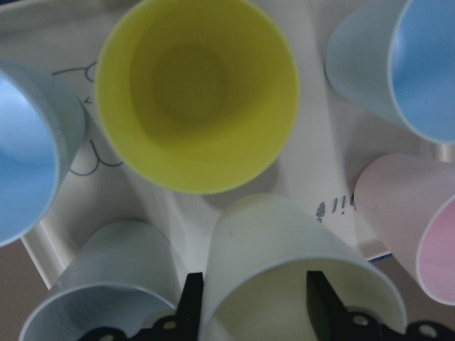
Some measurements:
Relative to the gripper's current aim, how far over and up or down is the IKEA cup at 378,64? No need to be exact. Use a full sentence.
Centering the claw on the IKEA cup at 378,64 means moving it 5 cm right and 10 cm up.
